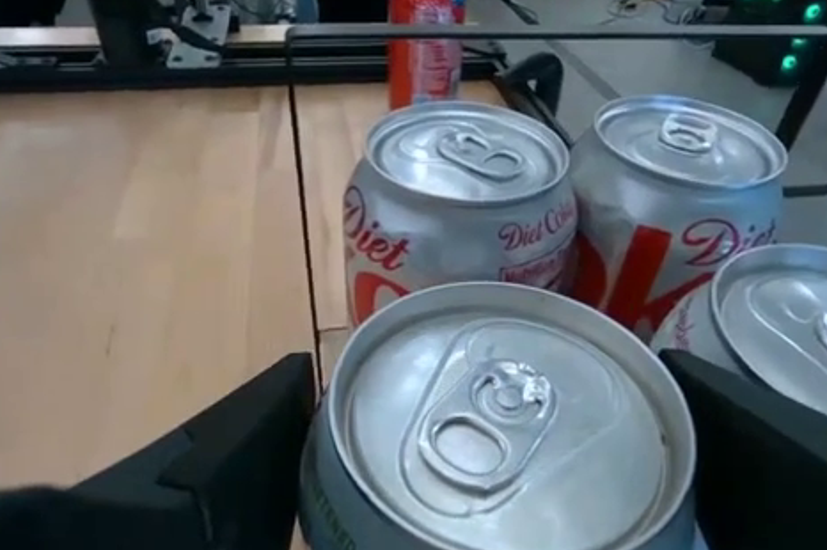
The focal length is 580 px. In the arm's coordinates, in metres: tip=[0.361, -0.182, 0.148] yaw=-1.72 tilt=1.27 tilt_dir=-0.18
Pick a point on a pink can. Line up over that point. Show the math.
Pink can: pixel (501, 421)
Where the gripper would land: (482, 385)
Error right in the image ≈ 0.000 m
Error up in the image ≈ -0.020 m
Image right, in the arm's axes = (cos(yaw), sin(yaw)) = (cos(-1.72), sin(-1.72)) = (-0.149, -0.989)
Image up, in the arm's axes = (-sin(yaw), cos(yaw)) = (0.989, -0.149)
Move = error right × image right + error up × image up = 0.000 × (-0.149, -0.989) + (-0.020) × (0.989, -0.149) = (-0.020, 0.003) m
New position = tip + move = (0.361, -0.182) + (-0.020, 0.003) = (0.341, -0.179) m
Distance to move = √((-0.020)² + 0.003²) = 0.02022 m
Lined up before moving (within 0.02 m)? 0.02022 ≥ 0.02, so no
